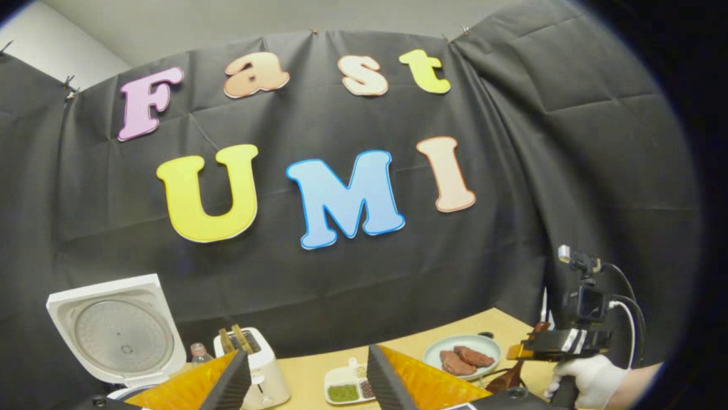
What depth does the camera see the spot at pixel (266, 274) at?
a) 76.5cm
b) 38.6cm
a
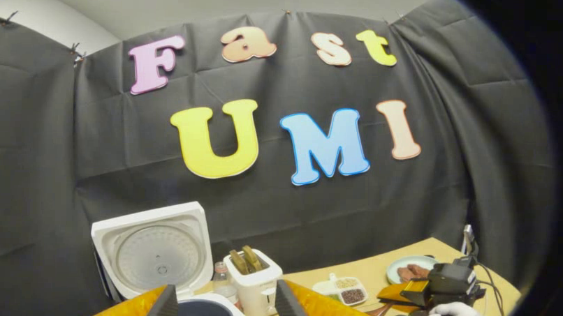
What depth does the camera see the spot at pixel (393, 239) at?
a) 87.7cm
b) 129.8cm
a
